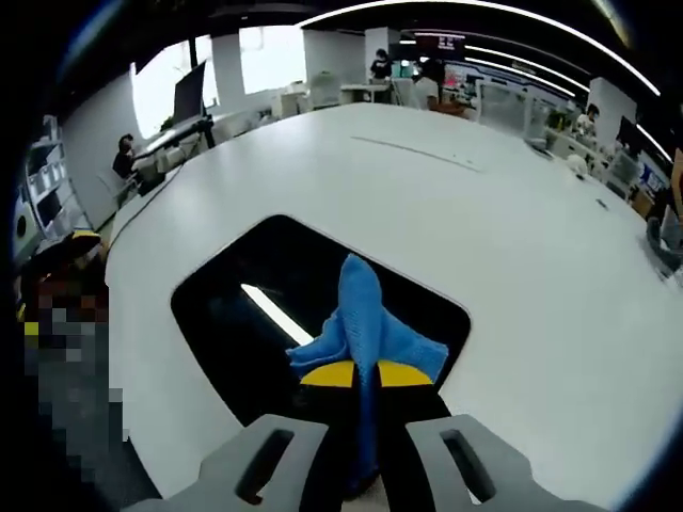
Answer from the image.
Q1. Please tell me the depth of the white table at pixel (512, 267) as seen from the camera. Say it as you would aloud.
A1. Eighteen centimetres

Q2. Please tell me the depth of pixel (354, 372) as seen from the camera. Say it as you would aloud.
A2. Nine centimetres

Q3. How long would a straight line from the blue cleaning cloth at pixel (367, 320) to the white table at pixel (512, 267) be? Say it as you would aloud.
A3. Sixteen centimetres

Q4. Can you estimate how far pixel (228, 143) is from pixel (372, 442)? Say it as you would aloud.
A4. Eighty centimetres

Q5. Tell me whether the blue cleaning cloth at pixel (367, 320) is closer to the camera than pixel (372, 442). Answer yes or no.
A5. No

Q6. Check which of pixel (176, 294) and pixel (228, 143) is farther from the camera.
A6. Pixel (228, 143)

